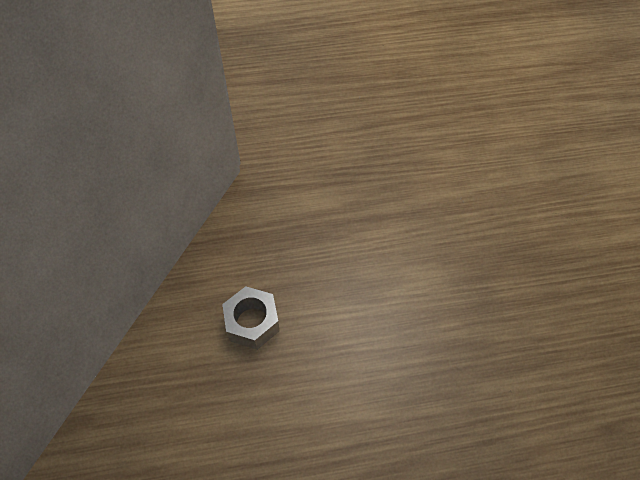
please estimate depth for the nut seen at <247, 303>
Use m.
0.326 metres or so.
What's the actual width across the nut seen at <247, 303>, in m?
0.032 metres wide.
